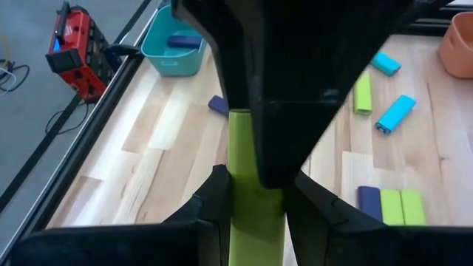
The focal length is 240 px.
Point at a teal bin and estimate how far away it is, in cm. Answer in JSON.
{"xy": [176, 62], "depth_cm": 43.1}
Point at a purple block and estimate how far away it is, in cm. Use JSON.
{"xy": [368, 193], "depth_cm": 31.3}
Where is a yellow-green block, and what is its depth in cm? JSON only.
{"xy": [392, 203], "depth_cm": 30.3}
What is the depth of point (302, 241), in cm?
8.0
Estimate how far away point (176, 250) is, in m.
0.04
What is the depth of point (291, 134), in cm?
7.5
